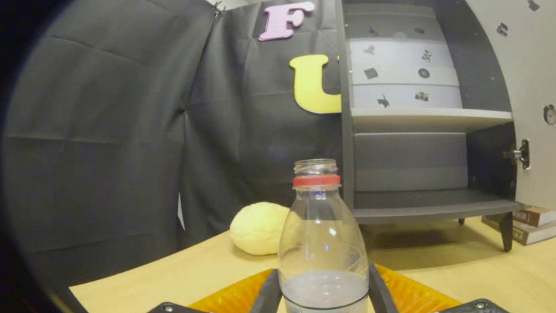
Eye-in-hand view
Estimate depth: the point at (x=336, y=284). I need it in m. 0.098m or so.
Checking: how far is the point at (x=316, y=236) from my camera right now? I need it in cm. I'd say 11.2cm.
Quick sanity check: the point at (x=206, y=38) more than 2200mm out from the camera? no
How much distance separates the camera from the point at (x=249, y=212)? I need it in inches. 20.4in or so.
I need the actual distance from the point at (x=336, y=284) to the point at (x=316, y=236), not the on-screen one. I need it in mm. Around 34mm.
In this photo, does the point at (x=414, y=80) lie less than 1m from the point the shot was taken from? yes
